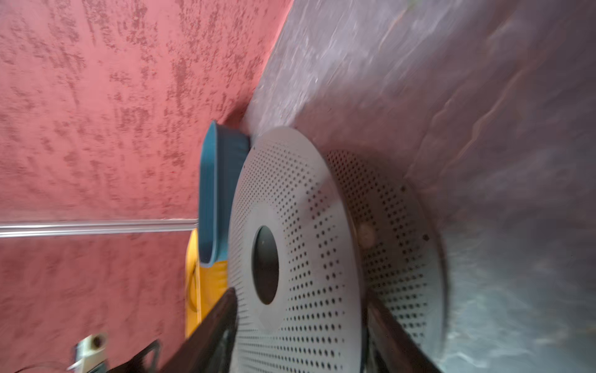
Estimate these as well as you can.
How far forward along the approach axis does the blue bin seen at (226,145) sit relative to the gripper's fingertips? approx. 0.288 meters
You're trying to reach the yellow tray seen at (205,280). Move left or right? left
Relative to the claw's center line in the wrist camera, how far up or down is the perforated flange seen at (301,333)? down 0.028 meters
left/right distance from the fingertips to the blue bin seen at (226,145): left 0.113 meters
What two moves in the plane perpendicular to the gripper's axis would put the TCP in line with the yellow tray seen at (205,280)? left 0.170 meters, then down 0.259 meters
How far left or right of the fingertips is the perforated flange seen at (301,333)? right 0.005 meters
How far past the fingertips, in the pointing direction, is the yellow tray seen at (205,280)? approx. 0.225 meters
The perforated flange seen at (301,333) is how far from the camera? approx. 0.109 meters
